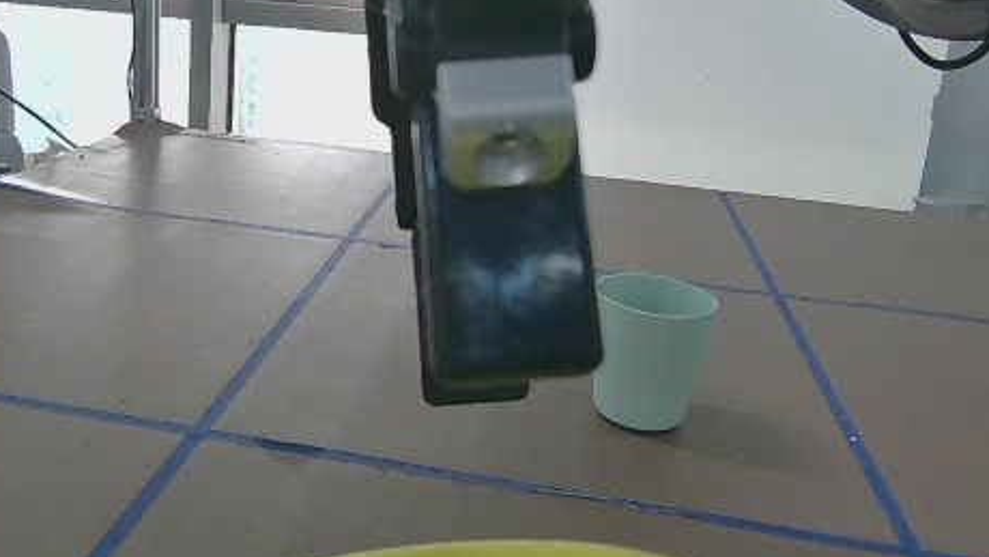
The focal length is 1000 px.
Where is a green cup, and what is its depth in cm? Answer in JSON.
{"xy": [652, 317], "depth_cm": 60.6}
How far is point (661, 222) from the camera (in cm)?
112.7
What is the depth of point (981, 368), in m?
0.783
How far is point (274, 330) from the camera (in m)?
0.751
